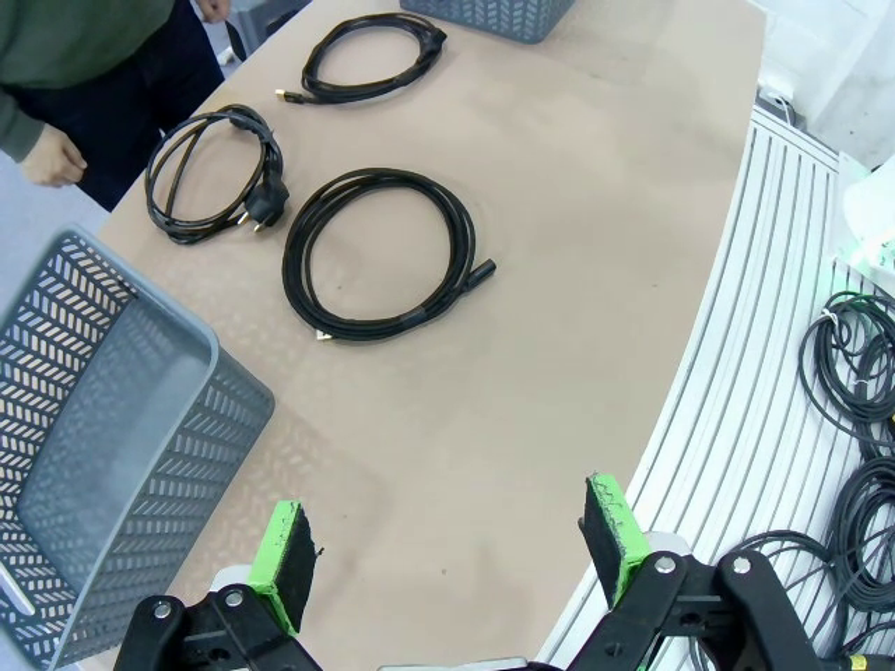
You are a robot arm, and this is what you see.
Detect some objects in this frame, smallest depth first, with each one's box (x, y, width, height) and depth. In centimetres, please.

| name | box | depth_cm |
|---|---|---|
| gray plastic basket | [0, 229, 274, 439] | 39.6 |
| black power cord | [282, 168, 214, 173] | 41.8 |
| black power cord | [144, 105, 145, 140] | 41.9 |
| coiled black cable | [829, 457, 66, 155] | 46.3 |
| black power cord | [275, 13, 171, 92] | 50.6 |
| coiled black cable | [799, 291, 96, 169] | 57.8 |

